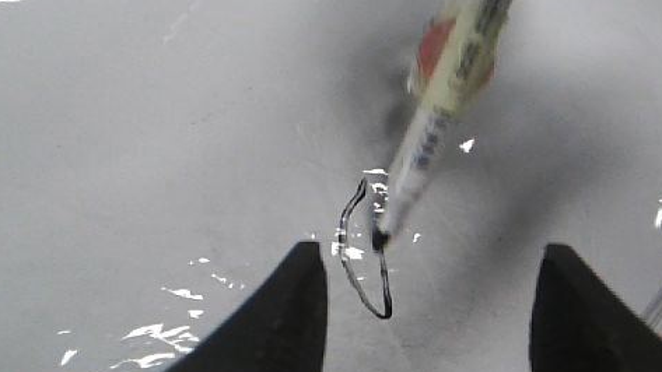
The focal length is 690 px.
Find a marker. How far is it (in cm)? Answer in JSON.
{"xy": [466, 59], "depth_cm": 22.6}
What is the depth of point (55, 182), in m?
0.191
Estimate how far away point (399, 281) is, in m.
0.249
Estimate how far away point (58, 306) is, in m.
0.181
